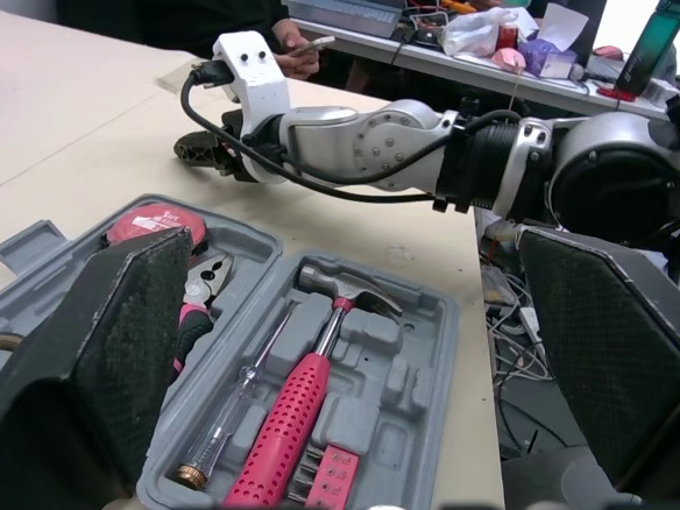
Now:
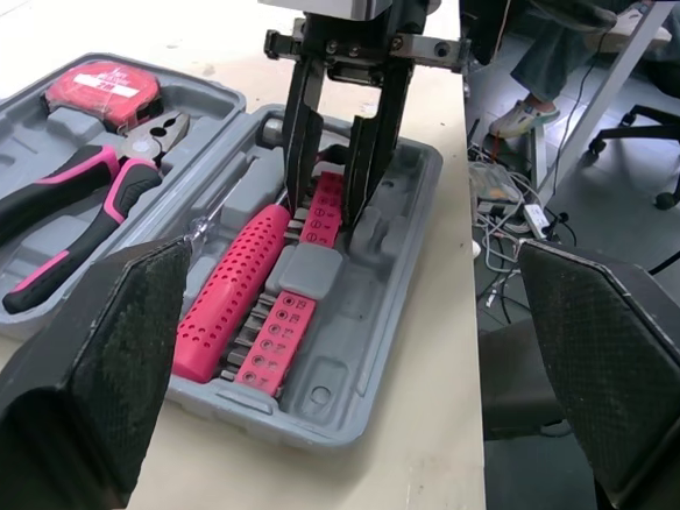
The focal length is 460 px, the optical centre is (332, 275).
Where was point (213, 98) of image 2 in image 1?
[254, 241]
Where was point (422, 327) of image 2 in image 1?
[451, 477]
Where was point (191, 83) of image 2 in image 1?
[234, 225]
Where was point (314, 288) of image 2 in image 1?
[357, 441]
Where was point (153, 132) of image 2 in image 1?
[203, 275]
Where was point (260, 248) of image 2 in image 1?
[306, 400]
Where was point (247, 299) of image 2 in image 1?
[297, 453]
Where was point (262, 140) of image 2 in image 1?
[299, 284]
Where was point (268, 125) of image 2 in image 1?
[304, 270]
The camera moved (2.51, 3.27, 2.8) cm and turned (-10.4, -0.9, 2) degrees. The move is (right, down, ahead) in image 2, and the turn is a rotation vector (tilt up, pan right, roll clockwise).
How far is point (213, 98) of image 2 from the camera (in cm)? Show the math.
In image 1: (254, 241)
Lens distortion: small
With the camera's turn undone = (254, 241) rotated by (10.4, 0.9, -2) degrees = (257, 158)
Disparity in y = 158 - 98 = 60 px
Pixels from centre = 158 - 275 = -117 px
Depth = (focal length * move down - pixels from centre * move ahead) / disparity = (460 * 3.27 - (-117) * 2.8) / 60 = (1504.2 - (-327.6)) / 60 = 1831.8 / 60 = 30.5 cm
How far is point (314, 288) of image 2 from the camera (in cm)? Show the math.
In image 1: (357, 441)
Lens distortion: small
With the camera's turn undone = (357, 441) rotated by (10.4, 0.9, -2) degrees = (367, 351)
Disparity in y = 351 - 288 = 63 px
Pixels from centre = 351 - 275 = 76 px
Depth = (focal length * move down - pixels from centre * move ahead) / disparity = (460 * 3.27 - 76 * 2.8) / 63 = (1504.2 - 212.8) / 63 = 1291.4 / 63 = 20.5 cm
